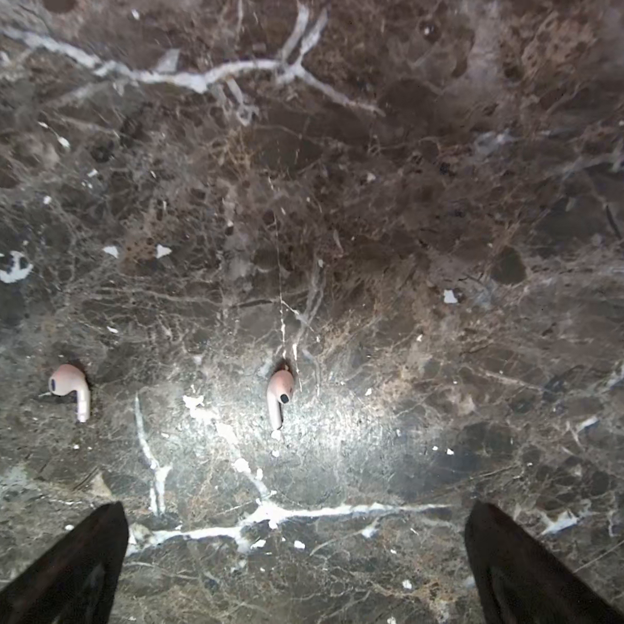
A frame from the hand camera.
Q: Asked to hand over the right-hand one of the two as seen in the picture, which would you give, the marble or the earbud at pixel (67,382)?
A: the marble
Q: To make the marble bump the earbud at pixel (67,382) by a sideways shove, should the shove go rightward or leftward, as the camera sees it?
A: leftward
